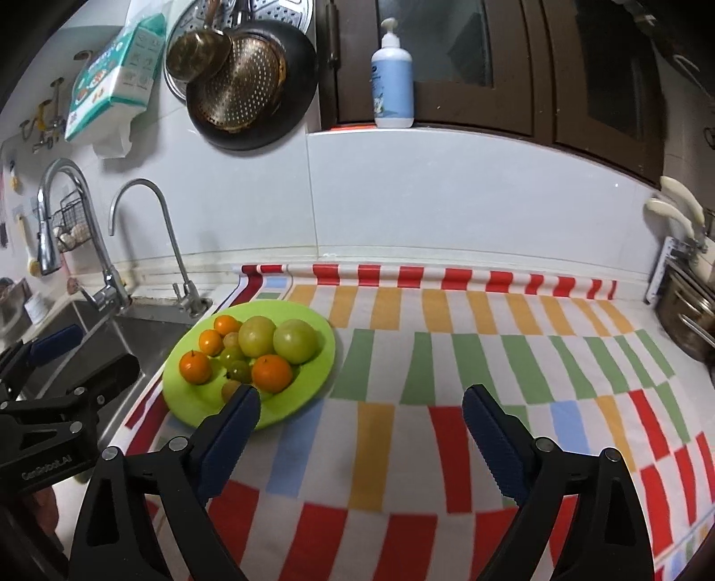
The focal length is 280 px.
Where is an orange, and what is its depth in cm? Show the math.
Pixel: (271, 374)
Endpoints: (272, 354), (272, 393)
Size in pixels = 393 − 354 = 39 px
Actual size ≈ 3.9 cm
Depth = focal length × actual size / size in pixels = 280 × 3.9 / 39 = 28.0 cm
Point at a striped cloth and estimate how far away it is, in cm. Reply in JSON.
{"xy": [376, 485], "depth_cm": 18.9}
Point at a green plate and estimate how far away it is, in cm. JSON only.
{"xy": [190, 402], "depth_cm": 24.2}
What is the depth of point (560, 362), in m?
0.279
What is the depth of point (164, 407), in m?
0.242
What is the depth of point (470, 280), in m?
0.415
